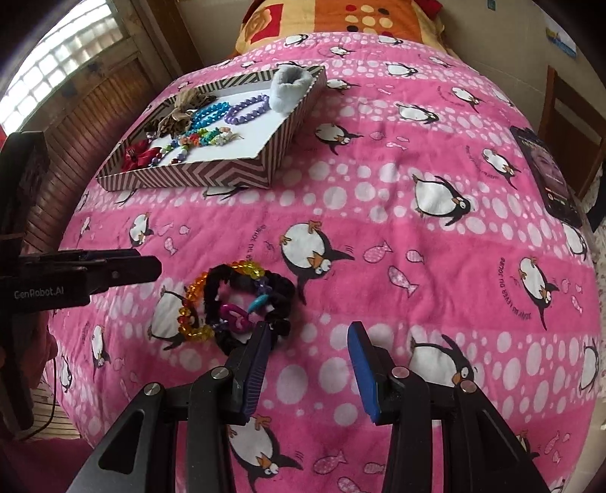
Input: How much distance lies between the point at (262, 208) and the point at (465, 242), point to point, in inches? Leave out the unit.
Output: 6.4
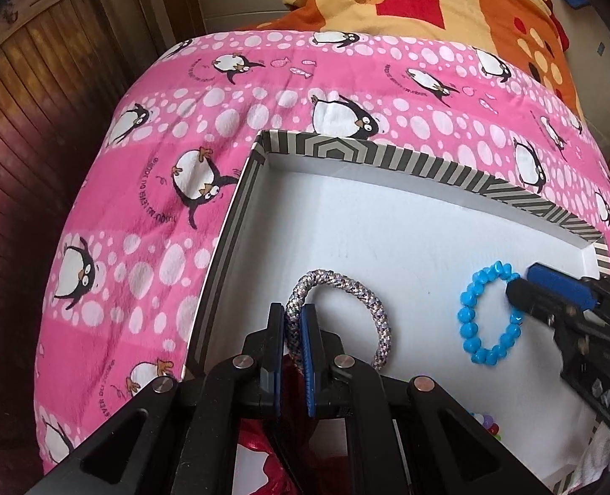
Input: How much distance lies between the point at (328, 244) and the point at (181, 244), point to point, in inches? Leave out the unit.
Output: 3.4
